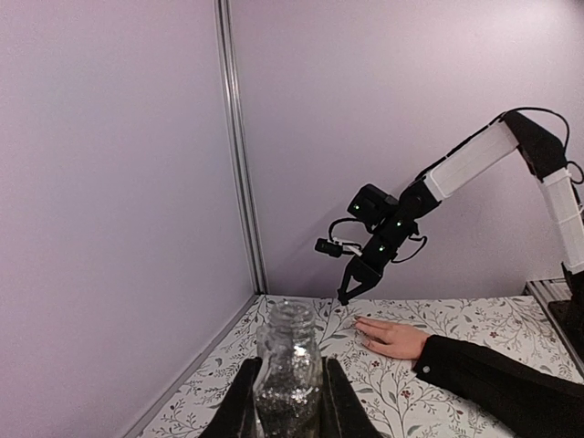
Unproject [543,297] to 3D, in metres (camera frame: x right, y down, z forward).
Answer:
(0.604, 0.195, 0.549)

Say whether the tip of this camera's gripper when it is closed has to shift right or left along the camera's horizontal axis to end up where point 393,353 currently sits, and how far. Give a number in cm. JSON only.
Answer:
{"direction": "right", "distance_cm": 18.6}

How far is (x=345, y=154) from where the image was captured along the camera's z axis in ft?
2.324

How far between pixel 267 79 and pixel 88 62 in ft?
1.456

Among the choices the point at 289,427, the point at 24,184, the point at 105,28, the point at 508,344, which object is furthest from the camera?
the point at 508,344

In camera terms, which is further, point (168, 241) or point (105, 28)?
point (168, 241)

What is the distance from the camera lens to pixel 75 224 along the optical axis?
355 mm

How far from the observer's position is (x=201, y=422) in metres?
0.399

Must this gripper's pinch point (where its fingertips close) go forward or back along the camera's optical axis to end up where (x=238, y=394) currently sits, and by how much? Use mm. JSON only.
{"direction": "back", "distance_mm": 24}

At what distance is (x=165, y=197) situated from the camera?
1.766 feet

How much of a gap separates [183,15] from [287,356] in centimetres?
71.0

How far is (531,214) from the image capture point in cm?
59.1

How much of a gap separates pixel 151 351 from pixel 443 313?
0.592m

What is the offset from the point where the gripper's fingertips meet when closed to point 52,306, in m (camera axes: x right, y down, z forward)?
(-0.306, 0.066, 0.215)

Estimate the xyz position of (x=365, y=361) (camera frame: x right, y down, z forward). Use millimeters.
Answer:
(138, 265, 507)

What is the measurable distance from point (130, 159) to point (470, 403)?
2.163ft

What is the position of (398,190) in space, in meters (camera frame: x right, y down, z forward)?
(0.254, -0.057, 0.692)

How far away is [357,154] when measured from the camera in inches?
27.57

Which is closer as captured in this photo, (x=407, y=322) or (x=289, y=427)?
(x=289, y=427)

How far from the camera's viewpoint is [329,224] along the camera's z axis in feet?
2.523

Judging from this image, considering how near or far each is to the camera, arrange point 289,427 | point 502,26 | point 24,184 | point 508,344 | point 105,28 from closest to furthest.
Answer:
point 289,427 → point 24,184 → point 105,28 → point 508,344 → point 502,26

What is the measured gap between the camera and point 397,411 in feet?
1.252

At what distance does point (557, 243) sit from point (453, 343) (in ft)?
1.493

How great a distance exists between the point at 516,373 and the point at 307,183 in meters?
0.599

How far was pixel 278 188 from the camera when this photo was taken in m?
0.784

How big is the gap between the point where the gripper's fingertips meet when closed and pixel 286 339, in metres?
0.021

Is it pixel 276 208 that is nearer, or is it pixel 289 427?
pixel 289 427
